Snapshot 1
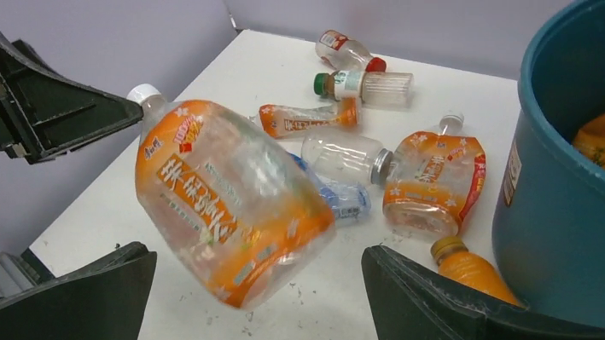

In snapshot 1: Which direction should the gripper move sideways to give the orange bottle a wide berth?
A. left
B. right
A.
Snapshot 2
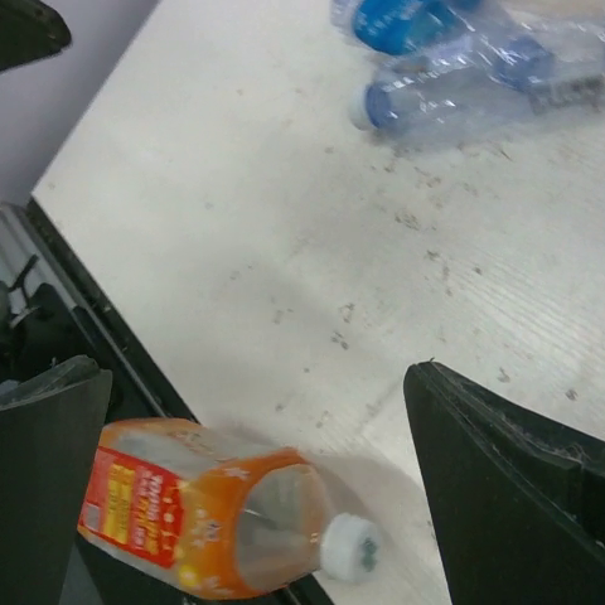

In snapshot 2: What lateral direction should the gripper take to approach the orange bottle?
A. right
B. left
B.
